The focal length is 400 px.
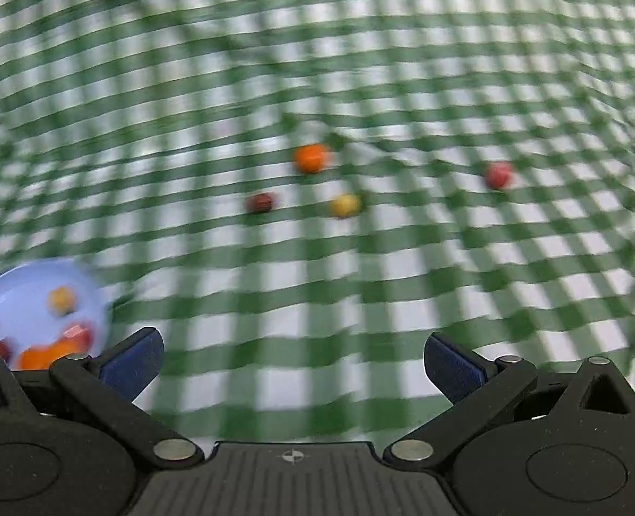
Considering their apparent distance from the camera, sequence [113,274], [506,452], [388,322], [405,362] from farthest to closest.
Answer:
[113,274], [388,322], [405,362], [506,452]

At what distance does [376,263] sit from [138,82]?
45.1 cm

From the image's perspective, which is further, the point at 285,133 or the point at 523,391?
the point at 285,133

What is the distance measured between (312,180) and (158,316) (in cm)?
22.9

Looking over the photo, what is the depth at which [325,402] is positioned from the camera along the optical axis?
263 mm

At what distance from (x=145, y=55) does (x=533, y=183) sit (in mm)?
570

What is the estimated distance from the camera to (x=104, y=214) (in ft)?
1.424

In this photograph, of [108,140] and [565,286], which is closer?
[565,286]

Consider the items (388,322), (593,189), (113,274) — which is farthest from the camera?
(593,189)

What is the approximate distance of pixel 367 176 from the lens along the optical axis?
0.445 metres

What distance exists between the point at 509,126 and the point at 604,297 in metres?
0.298

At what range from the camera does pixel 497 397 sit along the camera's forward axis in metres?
0.074

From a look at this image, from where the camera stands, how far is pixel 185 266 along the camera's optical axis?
0.369 meters

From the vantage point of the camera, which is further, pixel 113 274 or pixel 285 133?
pixel 285 133

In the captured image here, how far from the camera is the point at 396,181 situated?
435mm

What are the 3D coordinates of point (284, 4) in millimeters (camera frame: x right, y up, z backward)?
(-46, 377, -515)

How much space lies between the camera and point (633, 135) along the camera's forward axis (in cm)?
46.5

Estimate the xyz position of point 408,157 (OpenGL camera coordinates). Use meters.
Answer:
(0.111, 0.120, -0.468)

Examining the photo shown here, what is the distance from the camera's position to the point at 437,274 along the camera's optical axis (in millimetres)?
341

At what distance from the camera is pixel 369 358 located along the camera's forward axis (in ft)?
0.940

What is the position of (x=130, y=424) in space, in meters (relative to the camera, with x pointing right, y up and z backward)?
(-0.033, -0.030, -0.062)

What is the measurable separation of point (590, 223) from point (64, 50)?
2.521 ft

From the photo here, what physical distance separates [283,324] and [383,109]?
1.190 ft
